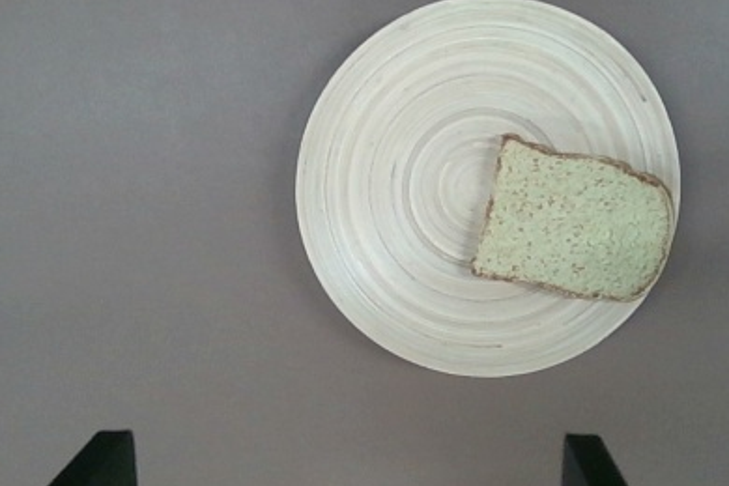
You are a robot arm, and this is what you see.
### 30cm wide hole, the bread at <578, 227> pass or not
(a) Yes
(b) No
a

### Let me check the distance from the bread at <578, 227> to the plate at <415, 111>.
(a) 16cm
(b) 32cm
a

### What's the depth to the plate?
(a) 59cm
(b) 121cm
a

